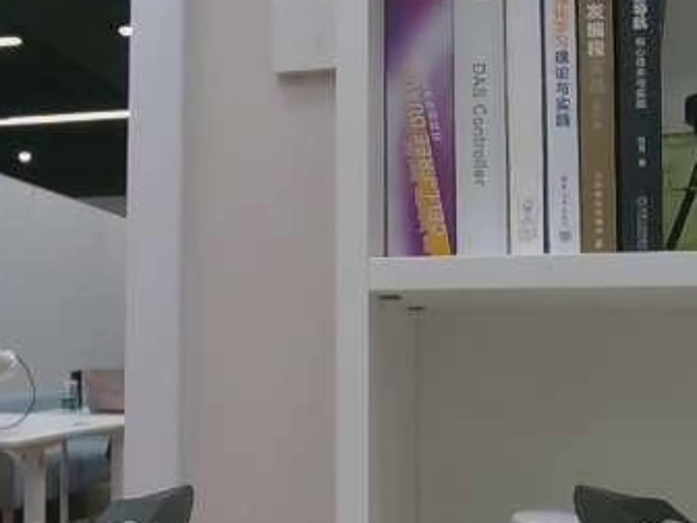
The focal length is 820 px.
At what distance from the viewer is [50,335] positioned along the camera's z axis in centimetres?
520.4

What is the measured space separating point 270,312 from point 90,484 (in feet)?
13.22

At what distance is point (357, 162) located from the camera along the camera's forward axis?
1.468 feet

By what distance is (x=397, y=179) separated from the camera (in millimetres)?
504

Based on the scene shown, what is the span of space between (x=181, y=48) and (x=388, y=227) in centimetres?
33.2

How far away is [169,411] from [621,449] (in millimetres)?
377

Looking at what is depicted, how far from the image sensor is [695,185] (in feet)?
1.72

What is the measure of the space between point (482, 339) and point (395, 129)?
223mm

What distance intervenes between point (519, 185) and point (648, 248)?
3.19 inches

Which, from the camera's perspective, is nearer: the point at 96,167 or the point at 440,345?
the point at 440,345

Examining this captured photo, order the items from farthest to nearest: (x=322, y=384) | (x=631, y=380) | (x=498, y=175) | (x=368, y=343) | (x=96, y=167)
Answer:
(x=96, y=167), (x=322, y=384), (x=631, y=380), (x=498, y=175), (x=368, y=343)

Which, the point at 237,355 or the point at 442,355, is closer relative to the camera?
the point at 442,355

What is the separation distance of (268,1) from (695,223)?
417 millimetres

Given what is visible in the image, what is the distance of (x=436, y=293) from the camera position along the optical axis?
0.46 meters

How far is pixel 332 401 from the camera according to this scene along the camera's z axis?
68.7cm

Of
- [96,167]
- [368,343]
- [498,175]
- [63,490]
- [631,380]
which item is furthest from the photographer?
[96,167]

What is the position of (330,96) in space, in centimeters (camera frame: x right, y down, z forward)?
(-1.6, -14.2, 71.6)

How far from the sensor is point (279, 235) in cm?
71.2

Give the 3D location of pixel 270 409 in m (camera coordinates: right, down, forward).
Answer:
(-0.068, 0.129, 0.698)

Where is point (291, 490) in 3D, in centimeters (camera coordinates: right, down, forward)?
(-4.9, 19.7, 68.8)

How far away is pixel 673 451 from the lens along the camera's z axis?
0.62 m

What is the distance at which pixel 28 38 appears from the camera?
6354mm
